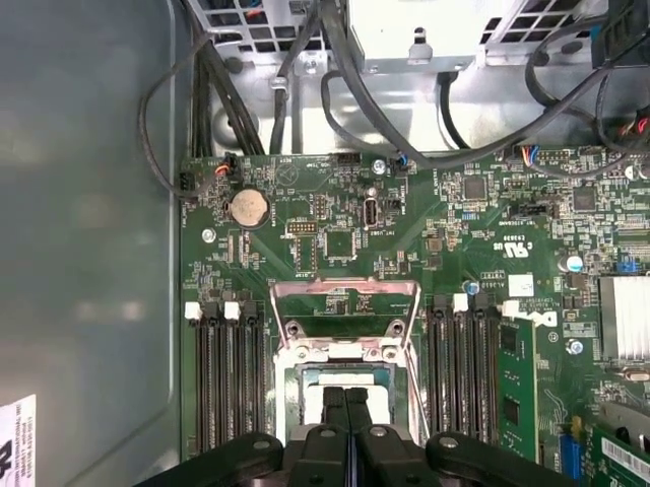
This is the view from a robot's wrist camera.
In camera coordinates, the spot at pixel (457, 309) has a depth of 19.8 centimeters.
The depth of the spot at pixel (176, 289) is 21.8 centimeters.
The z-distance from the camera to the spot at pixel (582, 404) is 20.8 centimeters.
